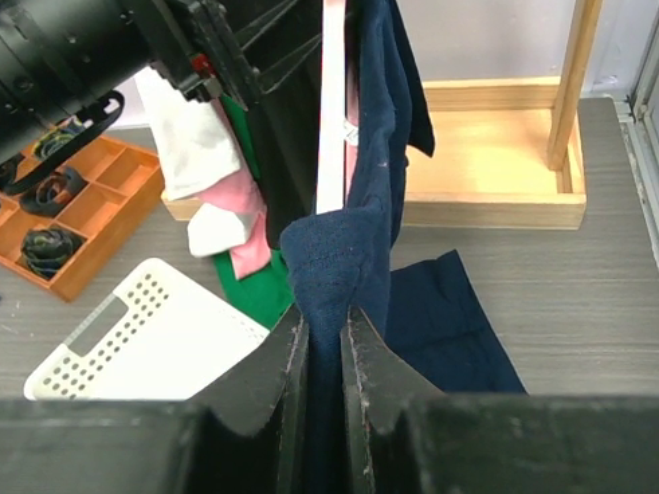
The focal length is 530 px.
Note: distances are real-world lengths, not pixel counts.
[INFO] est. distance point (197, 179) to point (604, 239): 50cm.
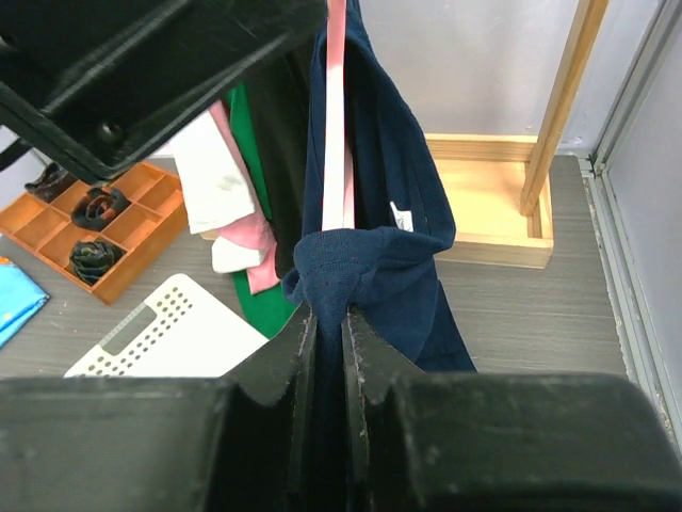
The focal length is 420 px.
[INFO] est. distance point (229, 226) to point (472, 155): 53cm.
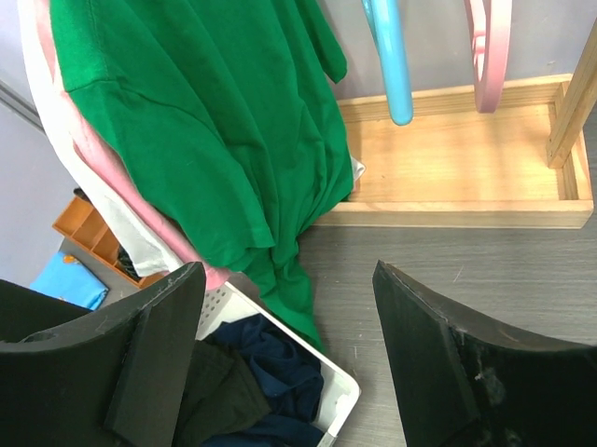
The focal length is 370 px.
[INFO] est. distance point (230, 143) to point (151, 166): 14cm.
